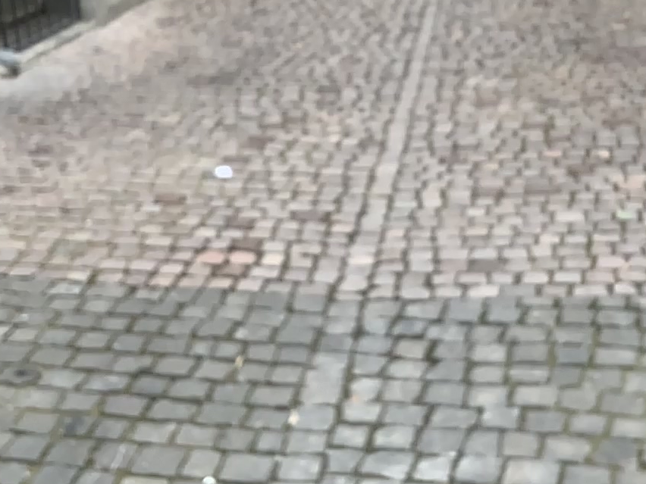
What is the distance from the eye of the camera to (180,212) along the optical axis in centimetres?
434

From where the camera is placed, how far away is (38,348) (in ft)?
11.0

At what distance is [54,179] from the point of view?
15.4ft

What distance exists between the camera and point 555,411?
2.93m

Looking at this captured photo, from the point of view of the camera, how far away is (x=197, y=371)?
10.6 ft

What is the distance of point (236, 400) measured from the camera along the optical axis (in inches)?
121

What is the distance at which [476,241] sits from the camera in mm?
3978

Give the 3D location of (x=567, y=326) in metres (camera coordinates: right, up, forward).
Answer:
(0.67, -0.23, 3.34)

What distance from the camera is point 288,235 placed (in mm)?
4110

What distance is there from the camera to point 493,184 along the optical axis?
4472 mm
